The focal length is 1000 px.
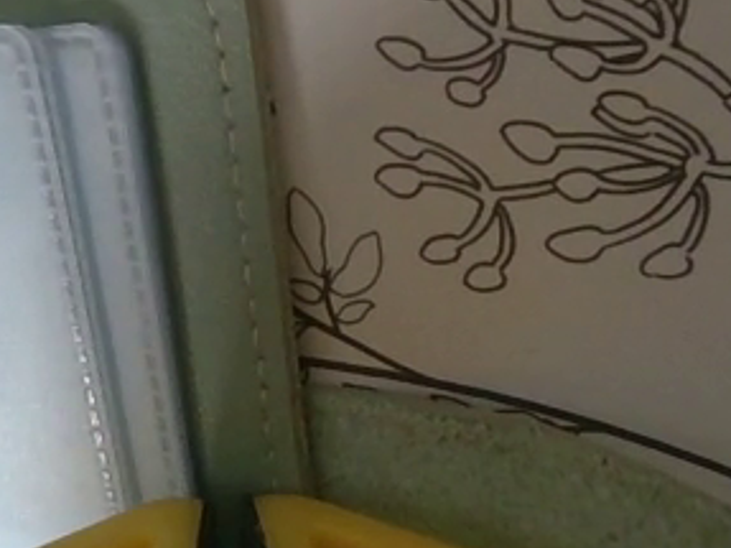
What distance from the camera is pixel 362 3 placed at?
7.9 centimetres

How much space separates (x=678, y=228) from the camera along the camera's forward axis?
8.0 cm

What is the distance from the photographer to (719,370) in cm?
8.4

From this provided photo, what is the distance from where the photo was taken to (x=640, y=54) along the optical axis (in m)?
0.075

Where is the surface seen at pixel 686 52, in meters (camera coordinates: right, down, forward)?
(0.023, -0.016, 0.075)

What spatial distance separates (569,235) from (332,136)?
0.068 feet

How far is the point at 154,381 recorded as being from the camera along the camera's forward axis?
0.090 metres

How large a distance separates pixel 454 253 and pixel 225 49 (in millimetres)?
26

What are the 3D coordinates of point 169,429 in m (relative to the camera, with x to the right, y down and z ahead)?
(-0.018, 0.014, 0.091)

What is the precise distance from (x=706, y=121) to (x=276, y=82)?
3.3 centimetres

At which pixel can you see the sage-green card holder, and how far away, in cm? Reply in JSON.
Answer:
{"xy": [245, 189], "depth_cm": 8.5}

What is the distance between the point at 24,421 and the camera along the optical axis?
0.093 meters

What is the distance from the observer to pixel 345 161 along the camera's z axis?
0.084 metres

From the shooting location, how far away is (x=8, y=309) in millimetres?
89
